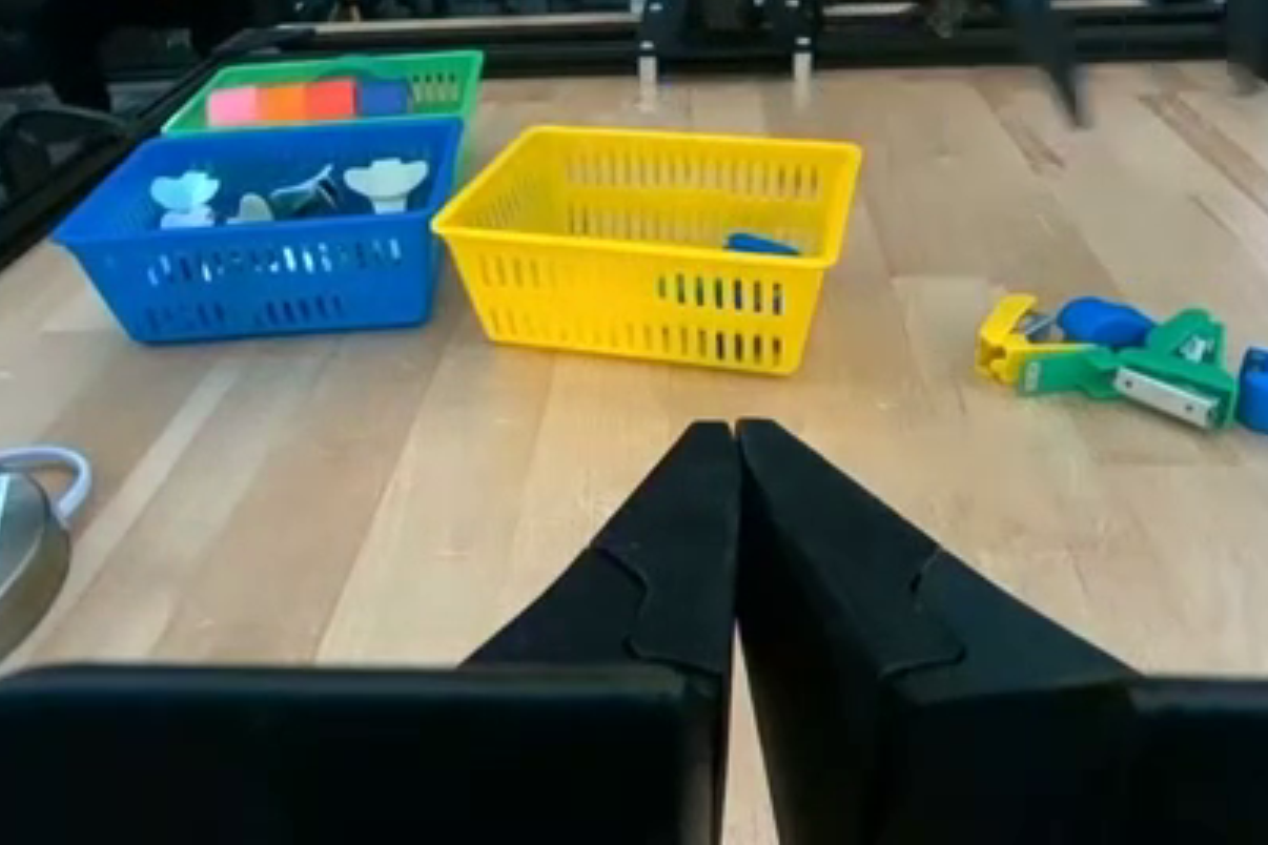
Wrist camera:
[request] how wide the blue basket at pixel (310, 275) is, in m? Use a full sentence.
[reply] The real-world width of the blue basket at pixel (310, 275) is close to 0.139 m.
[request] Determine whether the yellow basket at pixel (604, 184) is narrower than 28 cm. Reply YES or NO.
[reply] YES
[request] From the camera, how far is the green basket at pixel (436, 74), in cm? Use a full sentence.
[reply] Measured from the camera, the green basket at pixel (436, 74) is 58.7 cm away.
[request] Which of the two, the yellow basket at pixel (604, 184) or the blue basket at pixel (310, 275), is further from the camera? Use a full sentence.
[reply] Of the yellow basket at pixel (604, 184) and the blue basket at pixel (310, 275), the camera is farther from the yellow basket.
